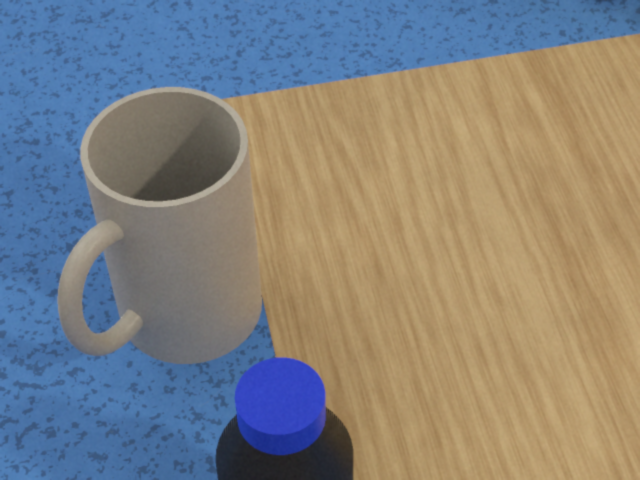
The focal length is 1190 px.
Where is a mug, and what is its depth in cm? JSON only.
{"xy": [173, 245], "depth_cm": 48.9}
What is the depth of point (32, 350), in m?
0.562
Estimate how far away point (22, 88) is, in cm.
67.8
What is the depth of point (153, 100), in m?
0.515
